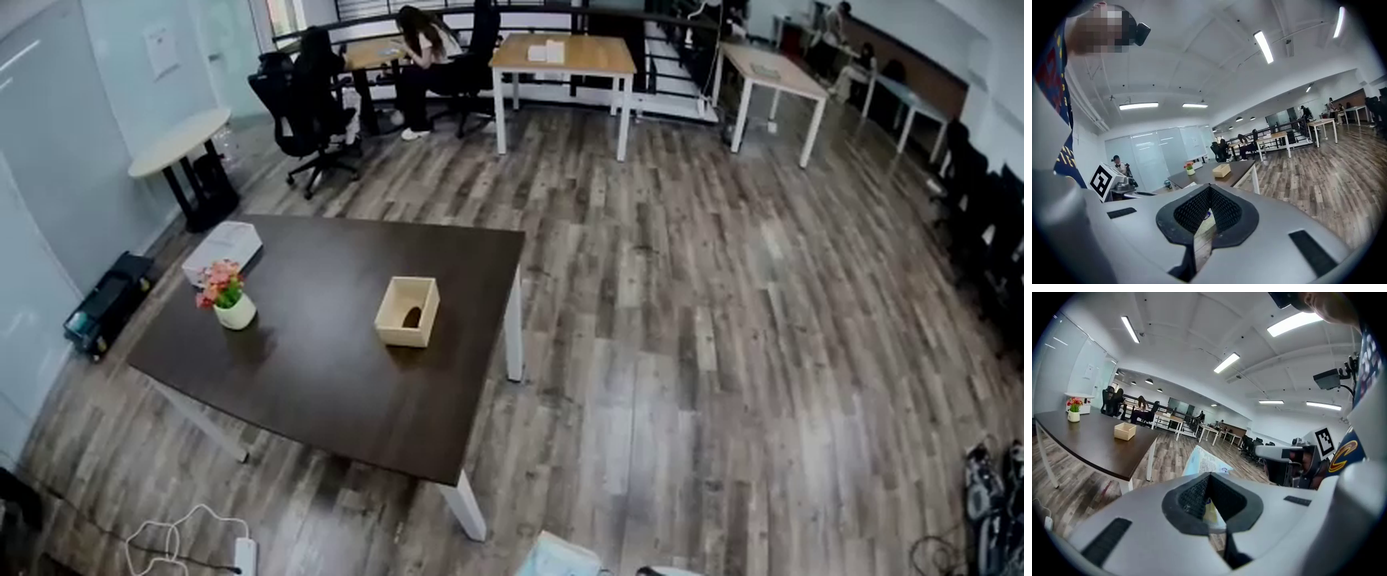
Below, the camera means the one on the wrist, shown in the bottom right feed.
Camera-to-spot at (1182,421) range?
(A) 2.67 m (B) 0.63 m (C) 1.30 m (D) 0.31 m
(A) 2.67 m
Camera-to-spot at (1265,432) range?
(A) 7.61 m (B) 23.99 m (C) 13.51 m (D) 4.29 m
(D) 4.29 m
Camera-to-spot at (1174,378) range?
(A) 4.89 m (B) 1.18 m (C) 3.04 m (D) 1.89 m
(C) 3.04 m
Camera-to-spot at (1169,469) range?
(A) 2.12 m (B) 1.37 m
(B) 1.37 m
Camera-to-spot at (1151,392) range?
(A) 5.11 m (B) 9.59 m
(A) 5.11 m
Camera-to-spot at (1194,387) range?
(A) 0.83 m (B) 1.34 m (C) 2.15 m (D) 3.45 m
(D) 3.45 m
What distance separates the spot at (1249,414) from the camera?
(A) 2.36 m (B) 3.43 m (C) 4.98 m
(C) 4.98 m
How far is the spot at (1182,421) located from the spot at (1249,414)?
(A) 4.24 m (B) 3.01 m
(A) 4.24 m
